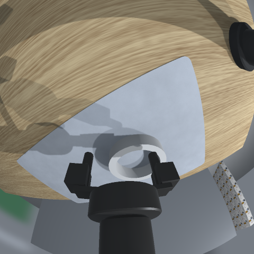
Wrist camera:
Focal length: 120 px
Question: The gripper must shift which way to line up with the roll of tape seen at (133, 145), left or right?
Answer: right

